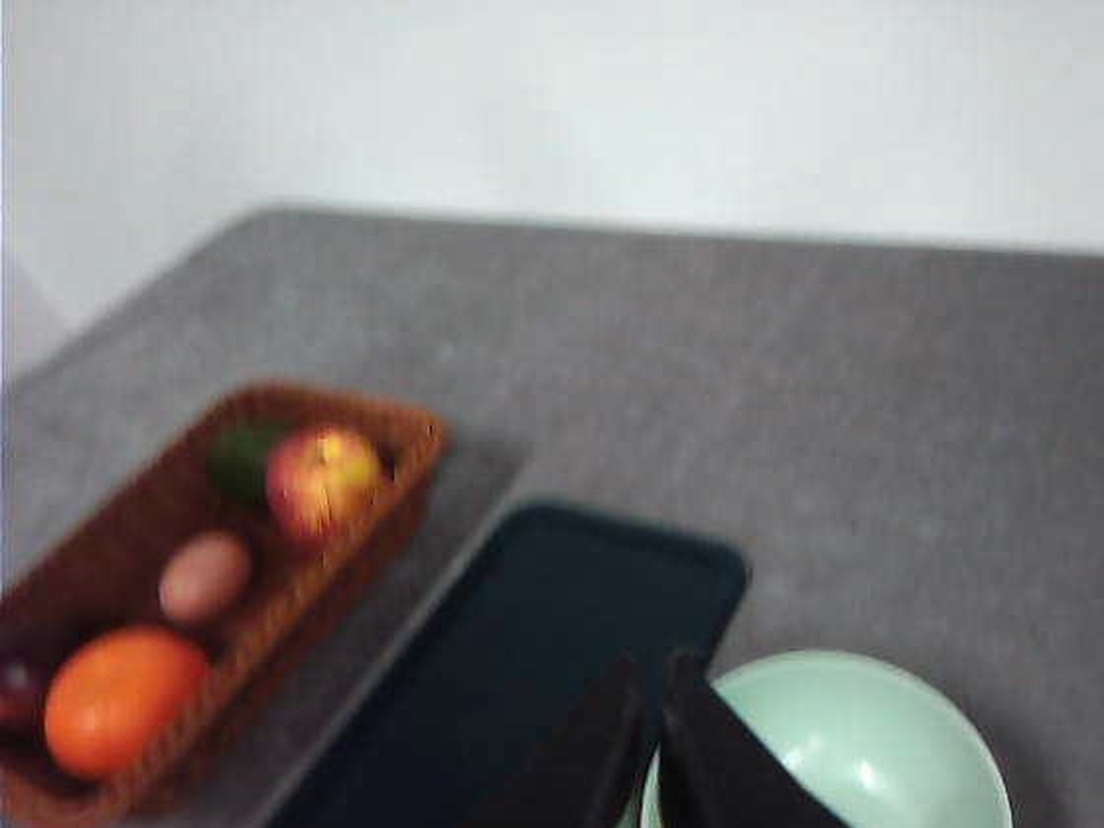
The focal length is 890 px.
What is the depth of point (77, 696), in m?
0.434
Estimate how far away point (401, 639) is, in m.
0.511
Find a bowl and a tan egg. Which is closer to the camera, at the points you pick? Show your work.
Bowl: at (860, 730), depth ≈ 39.5 cm
Tan egg: at (207, 570), depth ≈ 52.0 cm
Compare the depths: 39.5 < 52.0
Closer to the camera: bowl
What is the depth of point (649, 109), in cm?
71.0
